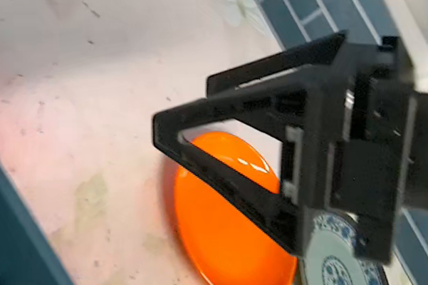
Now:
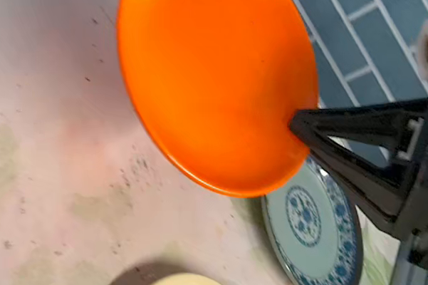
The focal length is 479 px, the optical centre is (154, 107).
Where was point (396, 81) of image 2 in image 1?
out of view
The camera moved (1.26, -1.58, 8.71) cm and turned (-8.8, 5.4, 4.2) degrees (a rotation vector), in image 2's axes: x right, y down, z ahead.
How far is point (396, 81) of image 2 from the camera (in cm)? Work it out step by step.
Match in image 1: out of view, so can't triangulate
Depth ~ 57.1 cm
